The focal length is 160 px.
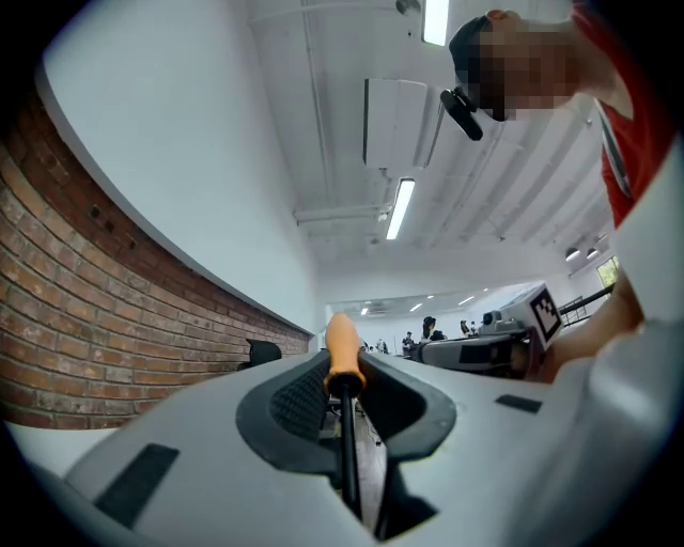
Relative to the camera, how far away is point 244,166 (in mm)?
909

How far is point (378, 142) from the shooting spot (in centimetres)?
132.1

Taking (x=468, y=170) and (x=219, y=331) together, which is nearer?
(x=219, y=331)

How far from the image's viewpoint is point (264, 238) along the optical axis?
1275 millimetres

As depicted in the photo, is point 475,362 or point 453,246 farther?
point 453,246

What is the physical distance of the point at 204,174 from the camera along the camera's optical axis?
573mm

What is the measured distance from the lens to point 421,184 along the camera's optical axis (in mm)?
2375

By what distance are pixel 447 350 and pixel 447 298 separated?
5369 millimetres

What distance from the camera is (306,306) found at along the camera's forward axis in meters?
2.59

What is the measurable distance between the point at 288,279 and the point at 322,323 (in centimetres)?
185.5

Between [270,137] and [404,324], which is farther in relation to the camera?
[404,324]

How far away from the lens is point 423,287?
11.719 feet

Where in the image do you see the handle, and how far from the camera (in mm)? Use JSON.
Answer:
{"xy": [342, 347], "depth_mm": 106}

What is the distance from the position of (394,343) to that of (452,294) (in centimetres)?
230.4

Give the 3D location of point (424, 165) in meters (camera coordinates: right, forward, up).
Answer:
(0.972, 1.558, 1.275)

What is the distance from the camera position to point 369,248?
3407 millimetres

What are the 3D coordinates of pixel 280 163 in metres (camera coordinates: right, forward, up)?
(-0.698, 1.574, 1.259)

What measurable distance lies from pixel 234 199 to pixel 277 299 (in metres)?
0.96
